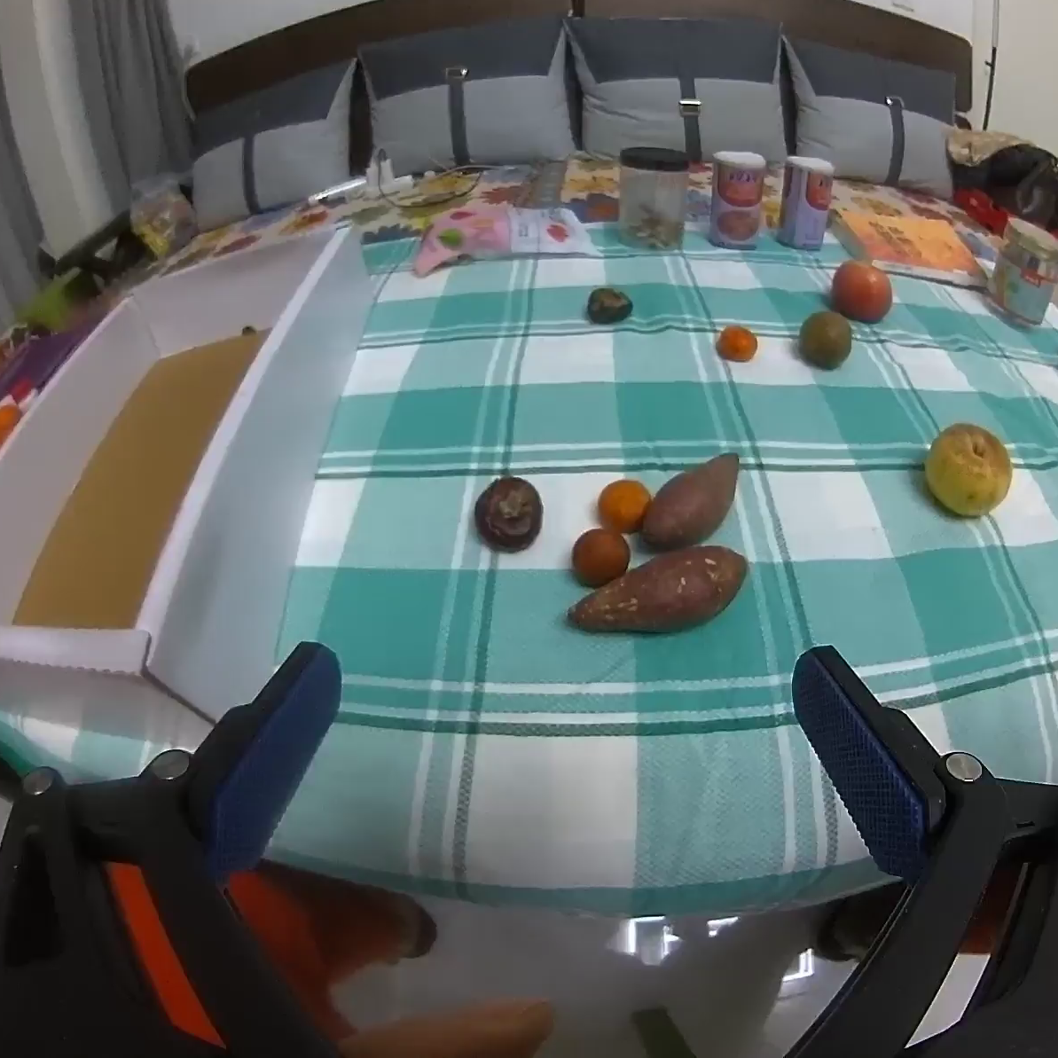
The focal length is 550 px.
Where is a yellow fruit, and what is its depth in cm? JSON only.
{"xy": [967, 463], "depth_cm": 28.8}
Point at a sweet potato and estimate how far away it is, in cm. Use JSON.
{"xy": [685, 587], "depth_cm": 25.7}
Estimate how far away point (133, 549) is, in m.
0.327
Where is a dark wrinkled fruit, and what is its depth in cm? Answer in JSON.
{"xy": [508, 507], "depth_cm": 31.6}
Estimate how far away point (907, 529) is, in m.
0.308
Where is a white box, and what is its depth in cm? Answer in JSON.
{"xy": [203, 635], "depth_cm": 20.8}
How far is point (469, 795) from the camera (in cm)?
22.4
